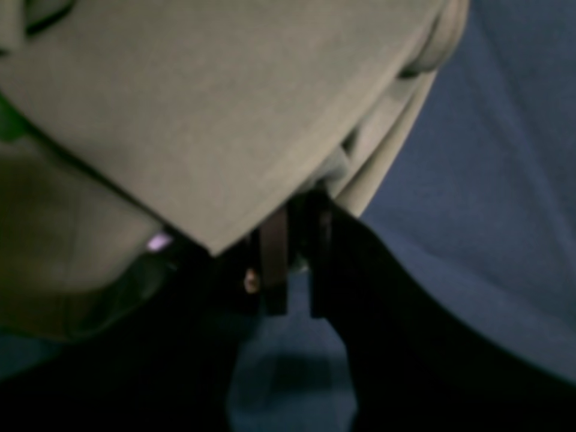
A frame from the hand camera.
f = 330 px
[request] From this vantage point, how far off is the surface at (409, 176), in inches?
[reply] 4.3 in
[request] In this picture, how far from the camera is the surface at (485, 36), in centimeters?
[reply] 10.9 cm
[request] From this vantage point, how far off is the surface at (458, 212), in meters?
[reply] 0.105 m
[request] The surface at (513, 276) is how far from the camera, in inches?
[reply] 3.9 in
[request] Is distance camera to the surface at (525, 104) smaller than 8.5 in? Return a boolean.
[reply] true
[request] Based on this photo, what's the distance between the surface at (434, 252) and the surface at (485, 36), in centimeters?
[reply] 7.5 cm
